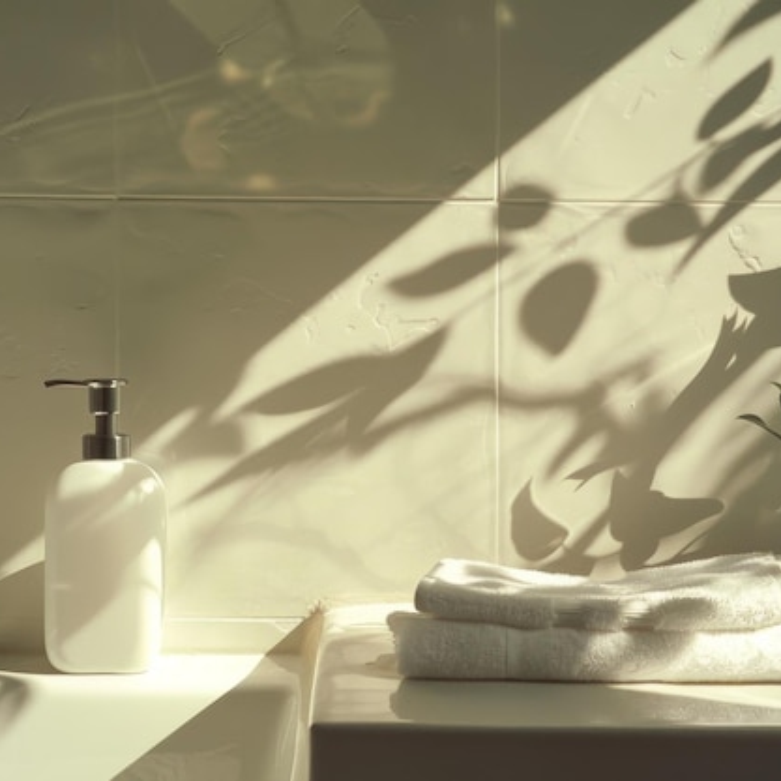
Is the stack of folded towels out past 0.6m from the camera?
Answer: Yes
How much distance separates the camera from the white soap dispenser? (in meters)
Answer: 1.50
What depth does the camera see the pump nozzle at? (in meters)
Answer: 1.50
